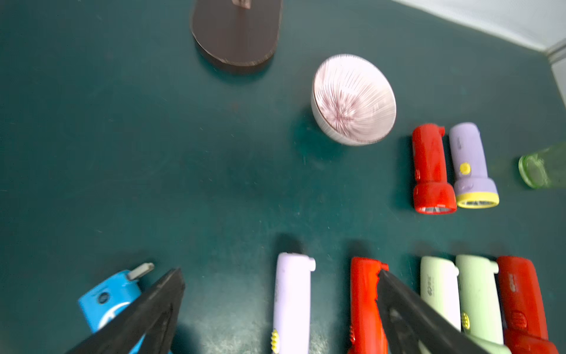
TCP centering move for the blue flashlight at (107, 300) = Left: 14 cm, down: 8 cm.
the blue flashlight at (107, 300) camera distance = 16 cm.
